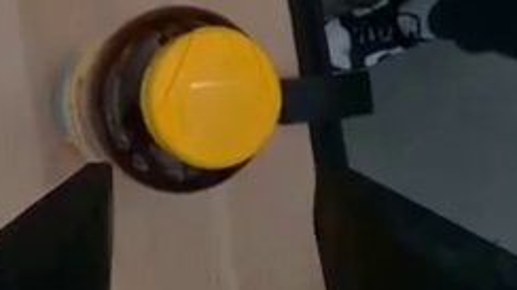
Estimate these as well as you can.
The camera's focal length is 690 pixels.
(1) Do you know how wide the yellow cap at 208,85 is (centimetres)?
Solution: Roughly 4.8cm.
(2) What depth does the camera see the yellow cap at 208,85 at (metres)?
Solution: Roughly 0.230m.
